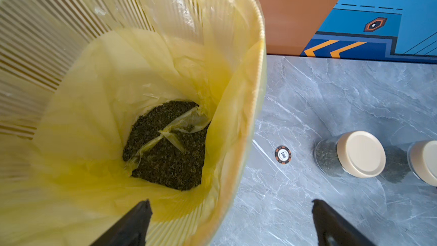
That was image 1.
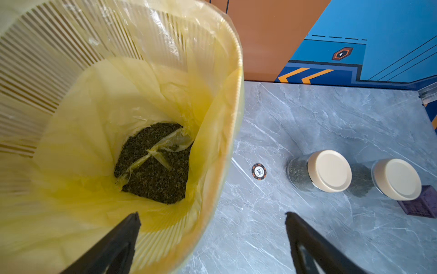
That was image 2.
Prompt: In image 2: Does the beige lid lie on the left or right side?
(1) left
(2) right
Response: (2) right

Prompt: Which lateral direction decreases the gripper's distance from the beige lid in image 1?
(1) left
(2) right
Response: (2) right

